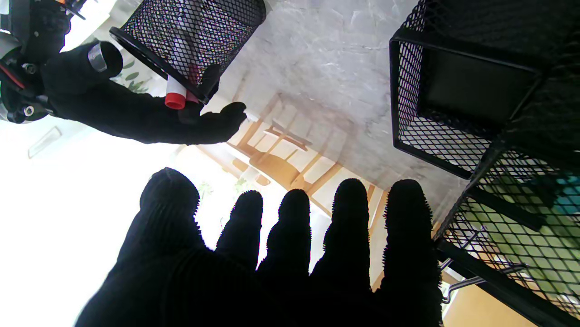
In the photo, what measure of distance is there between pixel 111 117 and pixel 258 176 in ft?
1.362

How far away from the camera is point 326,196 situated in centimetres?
54.6

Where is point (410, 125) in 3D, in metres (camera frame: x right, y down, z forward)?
(0.097, -0.032, 0.188)

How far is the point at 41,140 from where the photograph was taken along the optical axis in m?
0.878

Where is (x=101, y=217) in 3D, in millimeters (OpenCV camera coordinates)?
(-500, 138, 676)

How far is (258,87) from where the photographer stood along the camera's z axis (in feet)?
1.454

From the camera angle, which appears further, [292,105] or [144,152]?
[144,152]

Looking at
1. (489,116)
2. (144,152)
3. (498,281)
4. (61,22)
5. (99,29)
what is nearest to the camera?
(498,281)

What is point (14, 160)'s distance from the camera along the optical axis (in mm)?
858

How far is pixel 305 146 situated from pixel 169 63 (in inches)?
18.33

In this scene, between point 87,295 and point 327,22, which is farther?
point 87,295

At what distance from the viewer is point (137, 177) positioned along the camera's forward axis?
28.59 inches

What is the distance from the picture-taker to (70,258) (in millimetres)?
627

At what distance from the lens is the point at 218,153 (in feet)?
2.308

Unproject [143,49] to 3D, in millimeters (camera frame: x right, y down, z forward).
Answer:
(-98, -81, 171)

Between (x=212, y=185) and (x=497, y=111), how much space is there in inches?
23.17

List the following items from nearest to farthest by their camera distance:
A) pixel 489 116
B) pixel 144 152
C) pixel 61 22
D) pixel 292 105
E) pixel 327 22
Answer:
pixel 489 116, pixel 327 22, pixel 61 22, pixel 292 105, pixel 144 152

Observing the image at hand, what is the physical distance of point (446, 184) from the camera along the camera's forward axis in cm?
29.8

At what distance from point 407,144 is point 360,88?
7.9 cm

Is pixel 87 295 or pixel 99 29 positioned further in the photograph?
pixel 99 29

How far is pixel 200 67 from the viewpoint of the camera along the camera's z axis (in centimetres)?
19.9

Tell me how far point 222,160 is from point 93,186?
0.416 meters

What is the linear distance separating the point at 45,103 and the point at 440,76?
1.054 ft
